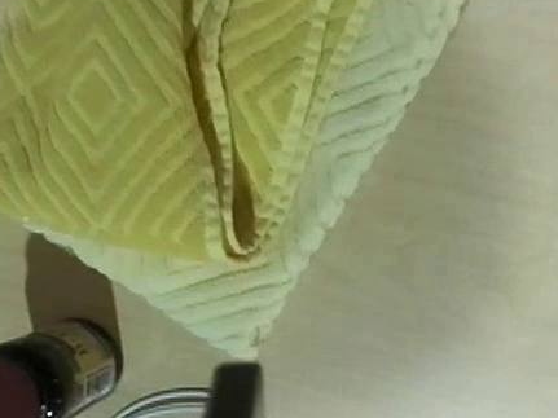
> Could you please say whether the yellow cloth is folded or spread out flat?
It is folded.
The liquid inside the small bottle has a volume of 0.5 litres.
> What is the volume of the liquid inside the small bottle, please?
0.5 litres
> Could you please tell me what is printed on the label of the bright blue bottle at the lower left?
The bottle at the lower left is dark rather than bright blue, and its label is too blurry to read.
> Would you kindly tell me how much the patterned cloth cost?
I'm afraid the cloth's price can't be told from the photo.
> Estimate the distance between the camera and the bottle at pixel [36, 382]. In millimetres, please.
415 mm
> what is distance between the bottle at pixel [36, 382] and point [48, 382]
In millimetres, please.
7 mm
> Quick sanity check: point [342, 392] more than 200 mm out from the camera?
yes
